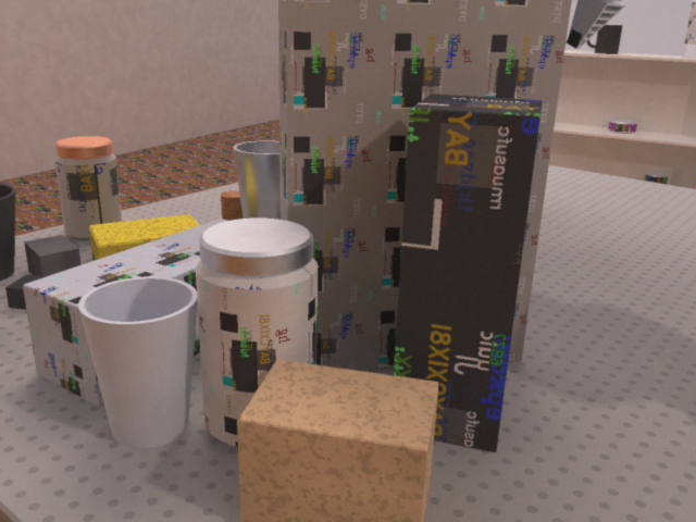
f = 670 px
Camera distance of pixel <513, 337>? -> 51.5 cm
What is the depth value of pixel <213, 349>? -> 38.7 cm
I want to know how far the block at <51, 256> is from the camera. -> 62.8 cm
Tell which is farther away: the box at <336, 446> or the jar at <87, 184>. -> The jar
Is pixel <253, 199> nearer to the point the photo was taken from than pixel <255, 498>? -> No
